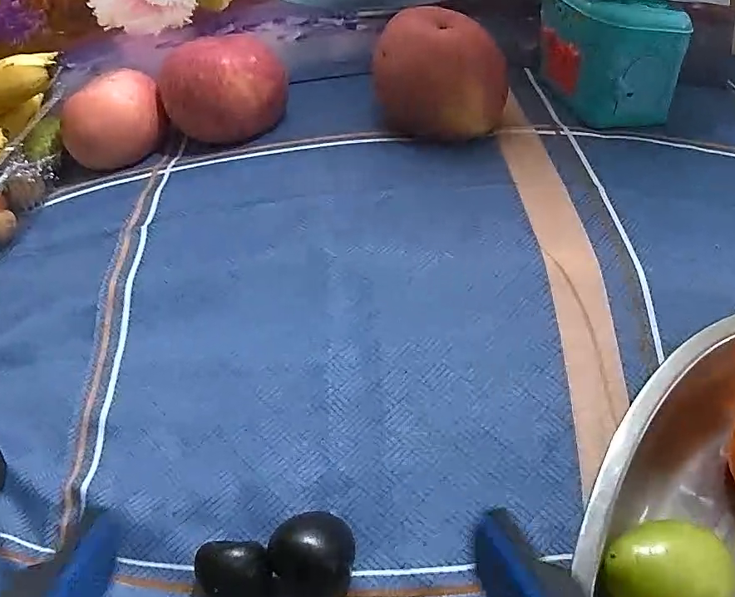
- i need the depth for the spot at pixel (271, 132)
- 30 cm.
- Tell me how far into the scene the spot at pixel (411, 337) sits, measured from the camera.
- 20 cm.
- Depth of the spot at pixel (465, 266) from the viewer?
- 22 cm.
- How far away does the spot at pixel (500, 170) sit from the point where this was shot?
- 25 cm.
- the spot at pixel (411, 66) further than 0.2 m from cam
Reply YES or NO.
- YES.
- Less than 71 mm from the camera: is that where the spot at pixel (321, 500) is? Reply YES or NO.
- NO.
